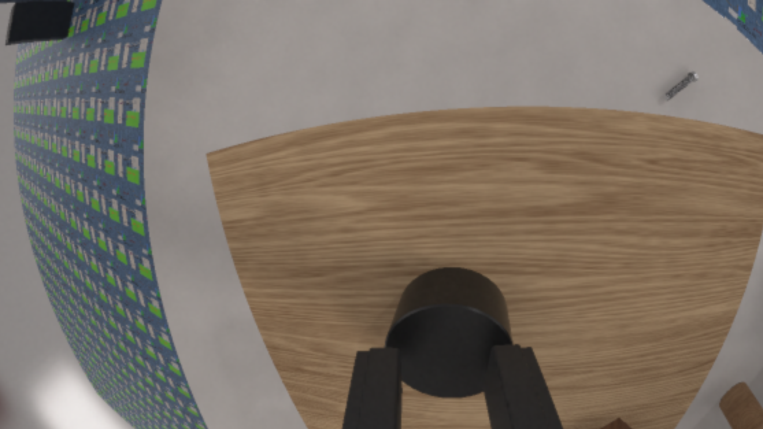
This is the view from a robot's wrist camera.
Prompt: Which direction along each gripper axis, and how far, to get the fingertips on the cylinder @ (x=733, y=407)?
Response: right by 22.7 centimeters, down by 8.0 centimeters, back by 1.6 centimeters

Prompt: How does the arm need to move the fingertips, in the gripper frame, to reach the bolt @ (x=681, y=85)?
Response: right by 9.6 centimeters, up by 10.8 centimeters, forward by 2.5 centimeters

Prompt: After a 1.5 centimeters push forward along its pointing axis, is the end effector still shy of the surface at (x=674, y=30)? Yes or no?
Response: yes

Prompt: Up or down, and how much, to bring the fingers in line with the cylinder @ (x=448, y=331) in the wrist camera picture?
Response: up by 1.1 centimeters

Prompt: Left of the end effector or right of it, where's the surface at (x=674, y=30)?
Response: right

